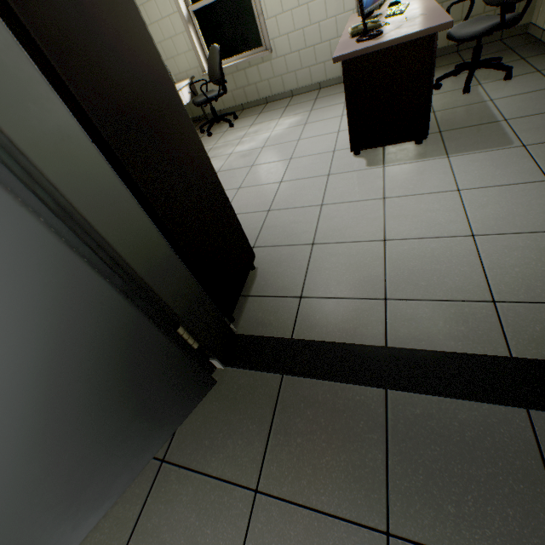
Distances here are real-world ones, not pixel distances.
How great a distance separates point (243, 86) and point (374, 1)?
2899mm

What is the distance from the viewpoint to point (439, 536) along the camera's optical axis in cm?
90

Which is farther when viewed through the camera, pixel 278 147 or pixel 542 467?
pixel 278 147

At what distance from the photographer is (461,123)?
8.49 feet

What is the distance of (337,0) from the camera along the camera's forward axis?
12.7ft

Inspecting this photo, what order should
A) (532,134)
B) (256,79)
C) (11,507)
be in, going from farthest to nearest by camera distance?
(256,79), (532,134), (11,507)

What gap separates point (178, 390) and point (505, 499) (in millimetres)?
1296

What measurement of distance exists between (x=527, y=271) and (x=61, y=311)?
6.76 ft

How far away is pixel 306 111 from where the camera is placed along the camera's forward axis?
4.12m

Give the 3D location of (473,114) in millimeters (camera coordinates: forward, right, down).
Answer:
(2645, 1946, -1533)

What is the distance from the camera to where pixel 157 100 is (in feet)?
3.80

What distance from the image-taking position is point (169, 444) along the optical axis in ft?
4.46

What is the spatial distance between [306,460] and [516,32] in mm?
5695

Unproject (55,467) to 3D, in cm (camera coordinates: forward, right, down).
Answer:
(98, -78, 70)

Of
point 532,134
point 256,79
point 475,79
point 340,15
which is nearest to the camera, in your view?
point 532,134

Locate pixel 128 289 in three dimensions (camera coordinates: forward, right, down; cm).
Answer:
(102, -54, 6)

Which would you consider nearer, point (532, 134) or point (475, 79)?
point (532, 134)

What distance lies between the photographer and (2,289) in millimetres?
718

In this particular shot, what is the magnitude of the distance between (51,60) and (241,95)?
5.12m

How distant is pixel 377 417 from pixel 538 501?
1.69 ft

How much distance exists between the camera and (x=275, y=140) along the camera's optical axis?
3705 millimetres

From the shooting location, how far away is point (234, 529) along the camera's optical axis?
1063mm

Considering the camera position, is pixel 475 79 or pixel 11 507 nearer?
pixel 11 507
